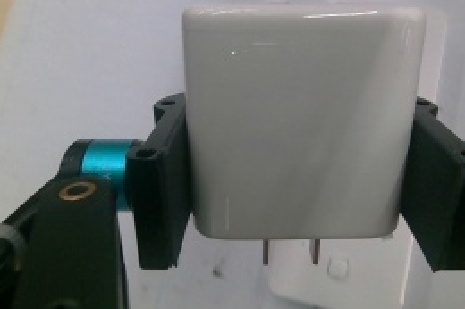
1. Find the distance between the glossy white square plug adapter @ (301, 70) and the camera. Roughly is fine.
8 cm
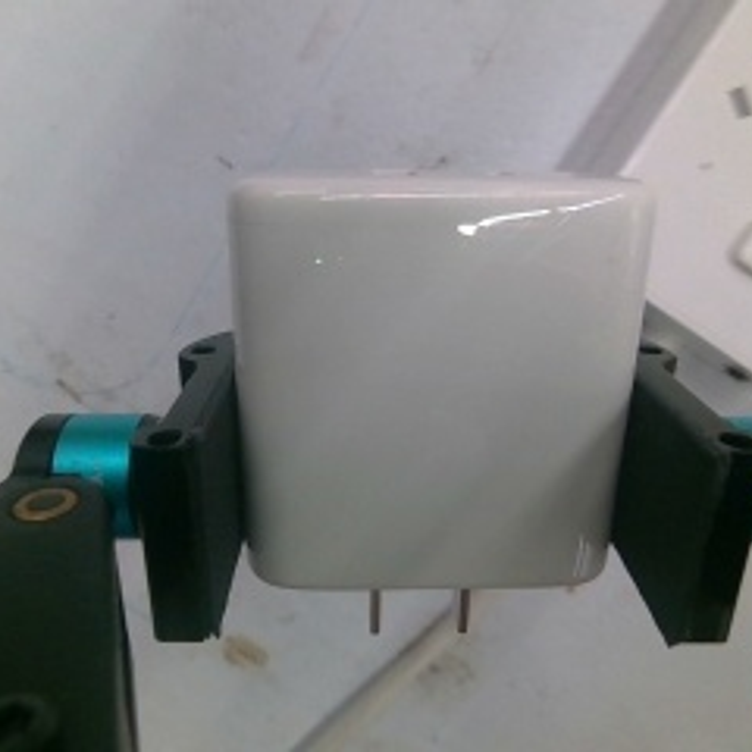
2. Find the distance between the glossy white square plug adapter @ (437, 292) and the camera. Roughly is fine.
8 cm
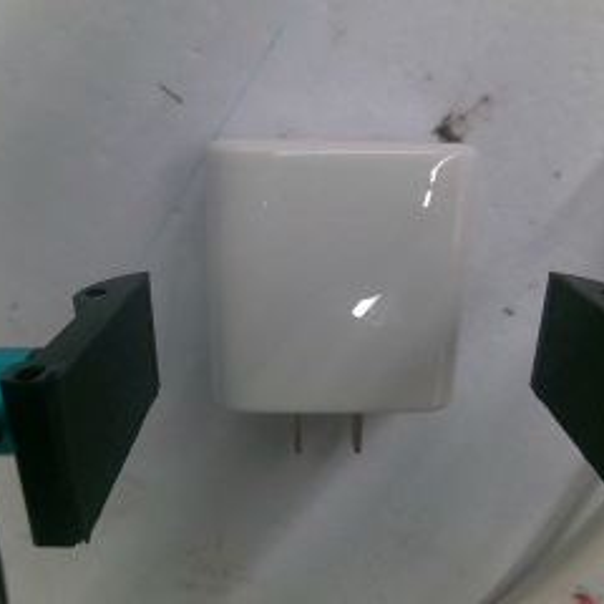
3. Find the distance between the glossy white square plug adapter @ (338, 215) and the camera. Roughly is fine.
9 cm
